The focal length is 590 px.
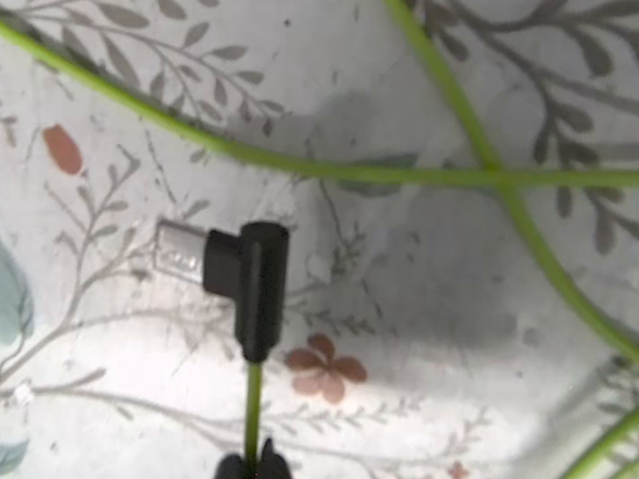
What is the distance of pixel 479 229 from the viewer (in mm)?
103

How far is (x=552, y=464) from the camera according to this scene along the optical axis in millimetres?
118

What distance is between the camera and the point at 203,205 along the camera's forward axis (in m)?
0.106

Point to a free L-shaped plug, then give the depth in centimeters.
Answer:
(251, 296), 8.5 centimeters

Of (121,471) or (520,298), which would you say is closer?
(520,298)

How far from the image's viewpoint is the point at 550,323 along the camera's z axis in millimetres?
108

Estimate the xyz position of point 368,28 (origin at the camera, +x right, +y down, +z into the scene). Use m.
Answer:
(0.007, -0.032, 0.092)

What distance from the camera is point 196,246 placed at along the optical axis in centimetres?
10.9

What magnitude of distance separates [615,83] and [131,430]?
0.109m

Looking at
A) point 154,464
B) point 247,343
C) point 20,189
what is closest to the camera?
point 247,343

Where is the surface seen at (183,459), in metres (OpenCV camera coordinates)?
(-0.029, 0.042, 0.128)

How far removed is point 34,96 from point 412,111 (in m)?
0.068

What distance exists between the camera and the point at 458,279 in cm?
10.7

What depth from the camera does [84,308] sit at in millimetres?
117

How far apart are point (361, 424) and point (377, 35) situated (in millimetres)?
68

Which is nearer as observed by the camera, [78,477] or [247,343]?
[247,343]

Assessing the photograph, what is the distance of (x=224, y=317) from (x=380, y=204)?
36 mm

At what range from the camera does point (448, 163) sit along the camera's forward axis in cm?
9.9
